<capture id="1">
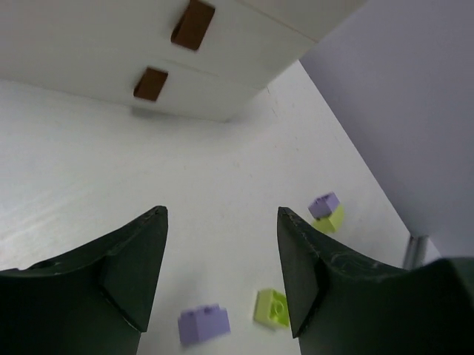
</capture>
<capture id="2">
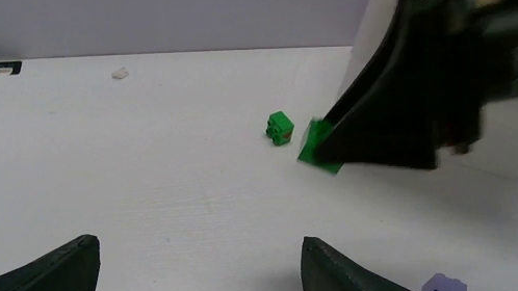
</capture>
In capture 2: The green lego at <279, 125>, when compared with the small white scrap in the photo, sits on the right.
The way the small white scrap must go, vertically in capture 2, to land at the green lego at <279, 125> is down.
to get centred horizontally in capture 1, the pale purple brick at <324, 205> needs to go left.
